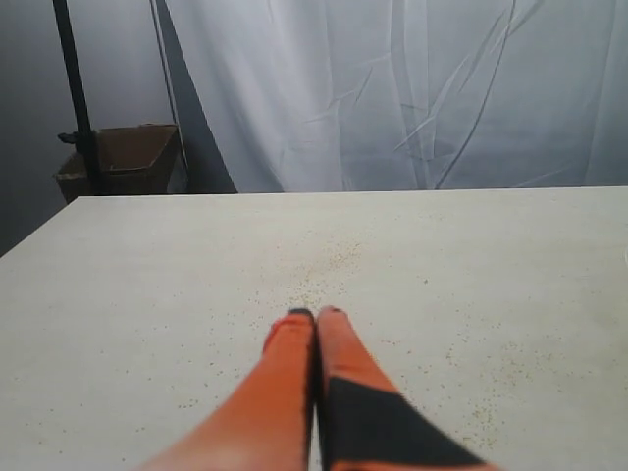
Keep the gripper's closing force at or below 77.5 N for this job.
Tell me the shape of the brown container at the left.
It is box-shaped, with straight sides.

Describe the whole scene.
A pale, speckled tabletop stretches out in front of an orange and black gripper, with nothing resting on it. Behind it hangs a wrinkled, light grey sheet, and a brown box and a dark pole stand at the left.

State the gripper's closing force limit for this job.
77.5 N

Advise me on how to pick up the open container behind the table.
Grip it by the rim.

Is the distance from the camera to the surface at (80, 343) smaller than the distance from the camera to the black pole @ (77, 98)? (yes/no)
yes

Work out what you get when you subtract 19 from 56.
Subtracting 19 from 56 gives 37.

